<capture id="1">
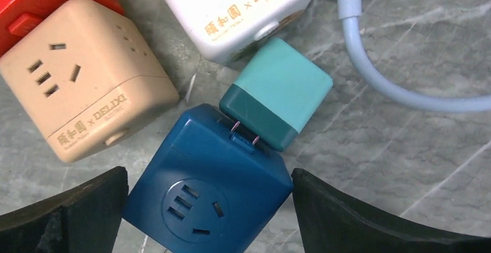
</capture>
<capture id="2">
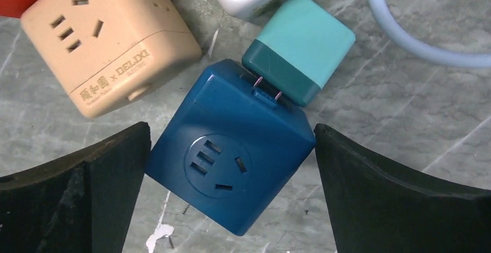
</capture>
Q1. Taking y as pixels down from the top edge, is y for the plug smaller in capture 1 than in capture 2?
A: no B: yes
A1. A

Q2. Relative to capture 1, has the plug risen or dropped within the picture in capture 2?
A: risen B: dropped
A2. A

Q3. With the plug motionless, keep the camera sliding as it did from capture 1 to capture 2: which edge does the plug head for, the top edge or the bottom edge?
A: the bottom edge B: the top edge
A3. B

